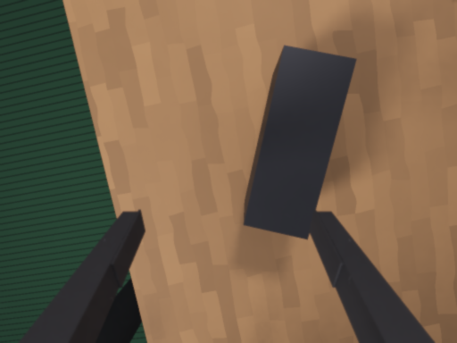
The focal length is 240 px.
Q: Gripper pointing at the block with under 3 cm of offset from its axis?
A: No.
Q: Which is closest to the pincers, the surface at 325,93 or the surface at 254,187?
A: The surface at 254,187.
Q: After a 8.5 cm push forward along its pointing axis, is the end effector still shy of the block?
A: No.
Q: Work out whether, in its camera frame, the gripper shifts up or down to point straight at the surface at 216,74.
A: Up.
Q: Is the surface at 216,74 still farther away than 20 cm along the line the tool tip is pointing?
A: No.
